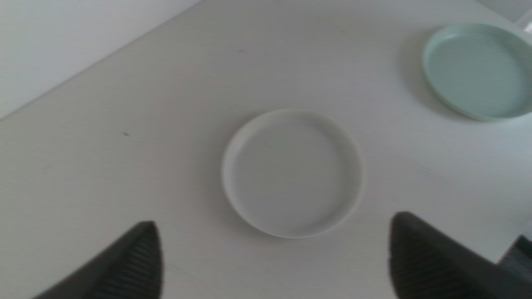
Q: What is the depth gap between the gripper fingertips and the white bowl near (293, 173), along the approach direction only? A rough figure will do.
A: 371 mm
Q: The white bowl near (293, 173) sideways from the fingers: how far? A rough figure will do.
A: right 35 mm
